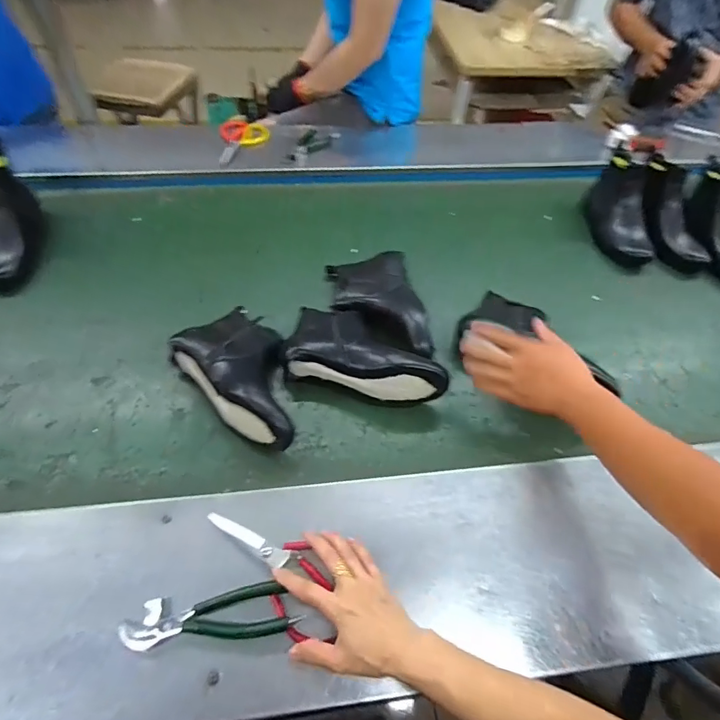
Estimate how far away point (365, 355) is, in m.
0.668
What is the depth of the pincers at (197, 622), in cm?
47.7
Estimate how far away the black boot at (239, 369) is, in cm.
67.0
